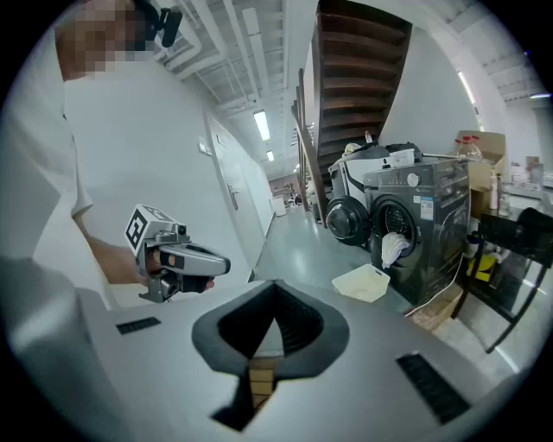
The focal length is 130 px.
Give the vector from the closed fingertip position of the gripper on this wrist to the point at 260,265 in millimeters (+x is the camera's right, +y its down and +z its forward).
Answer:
(-221, 574, 1630)

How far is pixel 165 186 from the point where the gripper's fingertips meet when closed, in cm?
85.2

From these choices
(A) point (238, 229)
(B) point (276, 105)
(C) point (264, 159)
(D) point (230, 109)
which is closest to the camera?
(A) point (238, 229)

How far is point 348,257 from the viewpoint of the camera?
132.0cm

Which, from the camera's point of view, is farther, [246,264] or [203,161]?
[246,264]

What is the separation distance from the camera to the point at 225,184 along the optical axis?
4.391 feet

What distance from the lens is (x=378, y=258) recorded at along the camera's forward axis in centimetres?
91.3

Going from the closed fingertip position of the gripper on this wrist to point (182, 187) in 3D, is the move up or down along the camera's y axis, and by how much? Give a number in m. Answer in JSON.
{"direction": "up", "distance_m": 0.271}

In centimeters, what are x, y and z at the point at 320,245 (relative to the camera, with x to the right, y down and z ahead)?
(62.3, 37.0, 181.9)

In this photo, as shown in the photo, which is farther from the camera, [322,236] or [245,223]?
[322,236]

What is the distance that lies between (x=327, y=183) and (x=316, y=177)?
28.2 centimetres

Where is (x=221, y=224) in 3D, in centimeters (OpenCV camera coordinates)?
(-51.2, 4.5, 115.1)

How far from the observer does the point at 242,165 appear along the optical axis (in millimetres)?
2320

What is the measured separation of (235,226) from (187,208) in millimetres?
662

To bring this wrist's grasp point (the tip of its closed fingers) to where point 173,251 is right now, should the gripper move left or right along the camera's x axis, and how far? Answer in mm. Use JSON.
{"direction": "left", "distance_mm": 137}

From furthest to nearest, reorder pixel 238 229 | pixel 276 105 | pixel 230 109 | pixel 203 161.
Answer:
pixel 276 105 → pixel 230 109 → pixel 238 229 → pixel 203 161

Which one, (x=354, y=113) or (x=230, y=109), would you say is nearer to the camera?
(x=354, y=113)

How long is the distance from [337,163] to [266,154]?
3162mm

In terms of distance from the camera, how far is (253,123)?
8.121 ft

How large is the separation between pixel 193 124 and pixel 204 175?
0.53 meters

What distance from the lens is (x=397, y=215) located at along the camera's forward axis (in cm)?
87.2

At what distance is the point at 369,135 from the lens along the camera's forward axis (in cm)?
110.4

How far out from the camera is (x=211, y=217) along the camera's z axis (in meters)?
1.02

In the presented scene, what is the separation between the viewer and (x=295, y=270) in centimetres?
142.4

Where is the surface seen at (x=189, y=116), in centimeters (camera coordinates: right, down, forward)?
(-79.7, -94.3, 87.0)

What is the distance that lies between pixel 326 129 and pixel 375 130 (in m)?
0.99

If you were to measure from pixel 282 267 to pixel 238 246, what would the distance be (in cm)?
59.2
